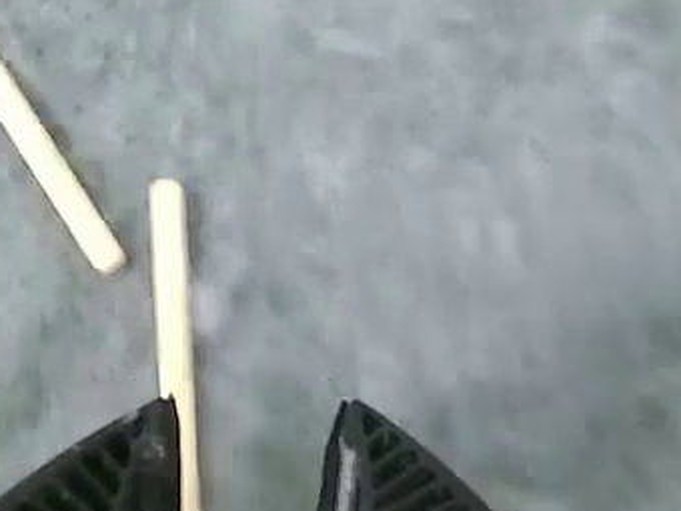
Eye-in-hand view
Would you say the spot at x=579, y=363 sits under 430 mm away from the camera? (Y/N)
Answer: Y
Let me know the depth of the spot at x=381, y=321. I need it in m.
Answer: Looks like 0.18 m.
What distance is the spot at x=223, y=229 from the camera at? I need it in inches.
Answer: Approximately 7 in.
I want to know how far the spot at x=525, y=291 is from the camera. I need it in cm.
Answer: About 18 cm.
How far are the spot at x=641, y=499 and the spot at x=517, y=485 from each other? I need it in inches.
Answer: Around 1 in, point to point.
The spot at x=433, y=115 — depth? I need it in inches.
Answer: Its depth is about 7 in.
